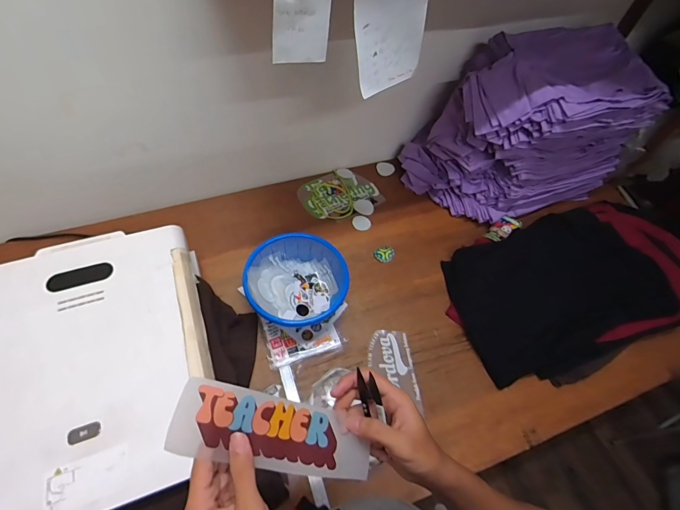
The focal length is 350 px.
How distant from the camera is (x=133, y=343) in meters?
0.625

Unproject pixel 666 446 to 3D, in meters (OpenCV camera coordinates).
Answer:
(1.347, 0.794, 1.512)

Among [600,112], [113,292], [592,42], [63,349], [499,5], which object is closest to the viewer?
[63,349]

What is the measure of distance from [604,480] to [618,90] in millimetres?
1452

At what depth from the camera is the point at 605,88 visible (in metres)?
0.871

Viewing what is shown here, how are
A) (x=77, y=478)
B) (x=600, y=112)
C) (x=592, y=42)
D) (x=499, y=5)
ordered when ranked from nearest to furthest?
(x=77, y=478) < (x=600, y=112) < (x=592, y=42) < (x=499, y=5)

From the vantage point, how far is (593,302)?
43.04 inches

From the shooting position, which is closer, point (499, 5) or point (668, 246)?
point (668, 246)

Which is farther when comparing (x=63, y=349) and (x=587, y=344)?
(x=587, y=344)

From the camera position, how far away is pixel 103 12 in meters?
0.806

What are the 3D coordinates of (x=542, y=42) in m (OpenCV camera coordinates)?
(0.499, -0.528, 0.902)

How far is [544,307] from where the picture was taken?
91.4 cm

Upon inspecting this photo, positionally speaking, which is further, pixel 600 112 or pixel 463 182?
pixel 463 182

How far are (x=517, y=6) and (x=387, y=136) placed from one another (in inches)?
22.60

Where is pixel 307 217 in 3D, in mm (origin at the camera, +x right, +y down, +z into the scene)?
(-99, -113, 1041)

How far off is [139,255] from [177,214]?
39.4cm

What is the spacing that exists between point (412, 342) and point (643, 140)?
969 mm

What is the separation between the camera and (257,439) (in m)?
0.313

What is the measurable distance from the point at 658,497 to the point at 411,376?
53.67 inches

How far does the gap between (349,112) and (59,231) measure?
37.08 inches

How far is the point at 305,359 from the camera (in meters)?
0.812

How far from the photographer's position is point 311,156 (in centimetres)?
117.0

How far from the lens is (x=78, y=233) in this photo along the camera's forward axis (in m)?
0.991
